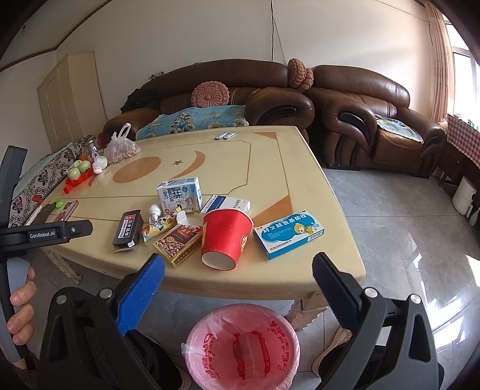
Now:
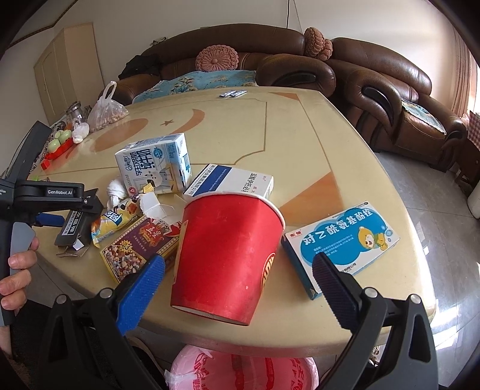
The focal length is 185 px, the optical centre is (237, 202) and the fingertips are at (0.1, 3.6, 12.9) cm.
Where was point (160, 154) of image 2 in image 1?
[185, 190]
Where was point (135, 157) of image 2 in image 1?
[170, 191]
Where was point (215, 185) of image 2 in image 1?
[217, 206]
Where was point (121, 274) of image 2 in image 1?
[170, 252]
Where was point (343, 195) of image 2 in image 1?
[294, 208]
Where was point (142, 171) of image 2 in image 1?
[174, 199]
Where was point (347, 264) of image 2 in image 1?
[286, 240]
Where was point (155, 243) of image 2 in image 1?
[188, 236]
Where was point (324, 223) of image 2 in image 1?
[275, 222]
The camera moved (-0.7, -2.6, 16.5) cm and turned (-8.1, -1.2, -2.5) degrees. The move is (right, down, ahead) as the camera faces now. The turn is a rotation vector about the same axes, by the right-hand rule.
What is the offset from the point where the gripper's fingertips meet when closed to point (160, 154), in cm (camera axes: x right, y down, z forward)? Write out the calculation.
In image 1: (185, 190)
Lens distortion: too large to triangulate
Depth by eye ≈ 18.8 cm
Right of the camera ≈ -8.6 cm
Down from the camera ≈ -5.4 cm
From the fingertips = (right, down, depth) − fingertips = (-8.6, -5.4, 18.8) − (0.1, 3.6, 12.9) = (-8.7, -9.0, 5.9) cm
Between the fingers? no
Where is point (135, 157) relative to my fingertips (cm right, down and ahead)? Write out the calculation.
In image 1: (170, 191)
Lens distortion: too large to triangulate
Depth by eye ≈ 18.7 cm
Right of the camera ≈ -12.0 cm
Down from the camera ≈ -5.3 cm
From the fingertips = (right, down, depth) − fingertips = (-12.0, -5.3, 18.7) − (0.1, 3.6, 12.9) = (-12.1, -8.9, 5.8) cm
Between the fingers? no
